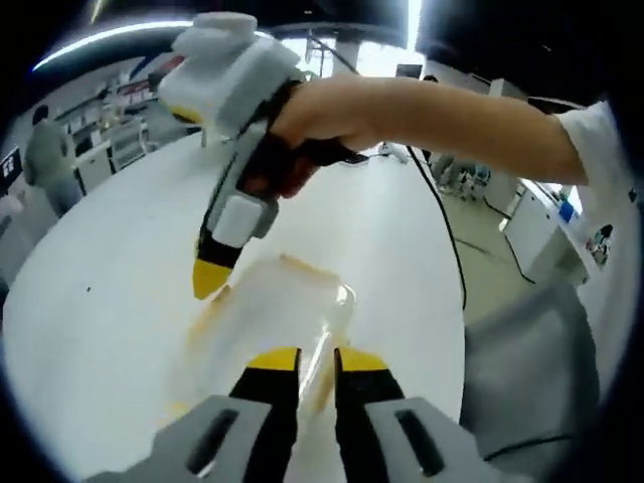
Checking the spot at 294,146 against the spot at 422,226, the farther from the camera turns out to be the spot at 422,226.
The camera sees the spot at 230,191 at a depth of ten centimetres.
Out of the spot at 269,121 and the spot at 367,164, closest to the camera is the spot at 269,121.
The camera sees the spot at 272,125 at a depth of ten centimetres.
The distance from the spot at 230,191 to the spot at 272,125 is four centimetres.
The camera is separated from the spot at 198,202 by forty centimetres.
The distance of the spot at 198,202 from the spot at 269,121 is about thirty-nine centimetres.
